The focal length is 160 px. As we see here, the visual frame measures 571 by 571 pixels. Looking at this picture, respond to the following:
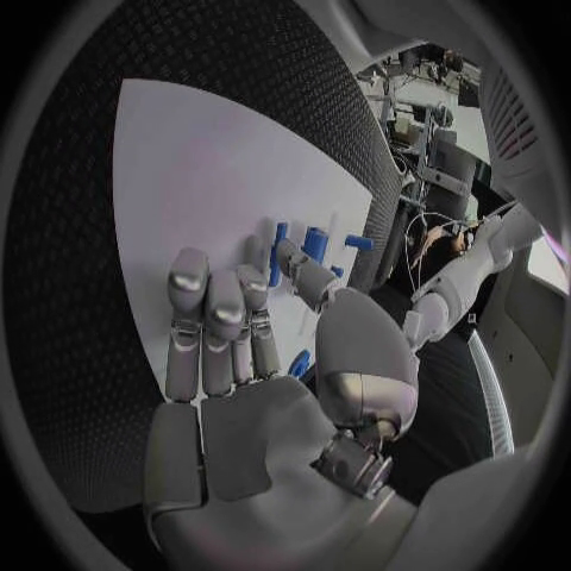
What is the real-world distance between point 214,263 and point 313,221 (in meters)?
0.12

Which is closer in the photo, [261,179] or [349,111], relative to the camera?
[261,179]

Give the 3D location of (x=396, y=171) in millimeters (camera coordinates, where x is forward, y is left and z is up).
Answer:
(404, -378, 297)

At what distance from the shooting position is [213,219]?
0.349 ft

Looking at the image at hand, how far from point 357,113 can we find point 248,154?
197 millimetres

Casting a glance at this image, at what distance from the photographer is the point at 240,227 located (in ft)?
0.41

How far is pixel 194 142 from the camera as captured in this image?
0.249 ft

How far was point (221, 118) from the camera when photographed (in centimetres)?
8.0

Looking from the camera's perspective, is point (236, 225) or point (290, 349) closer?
point (236, 225)

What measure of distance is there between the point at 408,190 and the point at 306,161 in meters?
1.75

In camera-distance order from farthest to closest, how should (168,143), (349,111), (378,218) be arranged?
1. (378,218)
2. (349,111)
3. (168,143)

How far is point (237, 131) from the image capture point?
9.1cm

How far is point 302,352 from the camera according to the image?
320 mm

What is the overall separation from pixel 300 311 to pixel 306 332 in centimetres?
6.7

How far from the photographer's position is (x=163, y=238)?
0.09 meters

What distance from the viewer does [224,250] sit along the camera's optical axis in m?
0.12

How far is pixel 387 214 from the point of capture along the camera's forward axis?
46.1 cm

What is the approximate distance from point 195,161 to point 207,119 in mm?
24

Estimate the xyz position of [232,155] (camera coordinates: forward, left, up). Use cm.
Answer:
(9.7, 3.5, 7.3)

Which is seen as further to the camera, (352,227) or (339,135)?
(352,227)

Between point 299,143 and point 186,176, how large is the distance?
0.346 ft

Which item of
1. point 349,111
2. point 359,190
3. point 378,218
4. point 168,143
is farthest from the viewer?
point 378,218

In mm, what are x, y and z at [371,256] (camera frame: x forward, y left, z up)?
(473, -290, 71)
